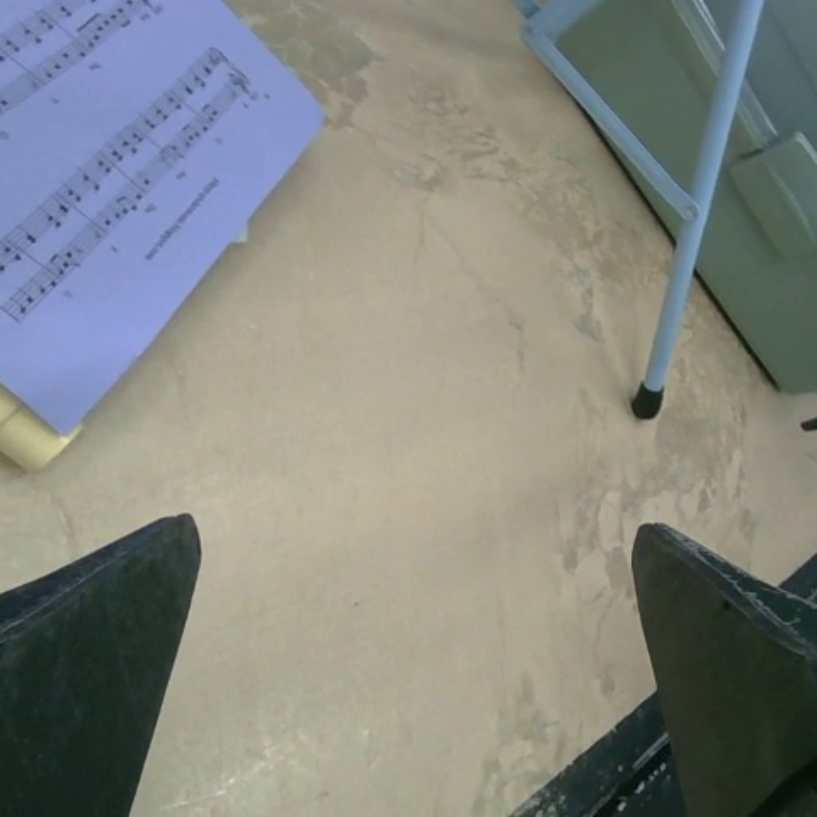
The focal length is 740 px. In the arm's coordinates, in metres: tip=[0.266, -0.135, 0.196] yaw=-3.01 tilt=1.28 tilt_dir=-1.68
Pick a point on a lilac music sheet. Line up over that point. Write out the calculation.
Lilac music sheet: at (22, 152)
Going straight down, the gripper lands at: (126, 604)
Gap right in the picture ≈ -0.072 m
Gap up in the picture ≈ 0.159 m
Picture right, in the arm's axes = (cos(yaw), sin(yaw)) = (cos(-3.01), sin(-3.01)) = (-0.991, -0.131)
Picture up, in the arm's axes = (-sin(yaw), cos(yaw)) = (0.131, -0.991)
Move = gap right × picture right + gap up × picture up = -0.072 × (-0.991, -0.131) + 0.159 × (0.131, -0.991) = (0.092, -0.148) m
Goal = tip + move = (0.266, -0.135) + (0.092, -0.148) = (0.358, -0.283) m
Distance to move = √(0.092² + (-0.148)²) = 0.174 m
Lined up to begin with (within 0.02 m)? 0.174 ≥ 0.02, so no
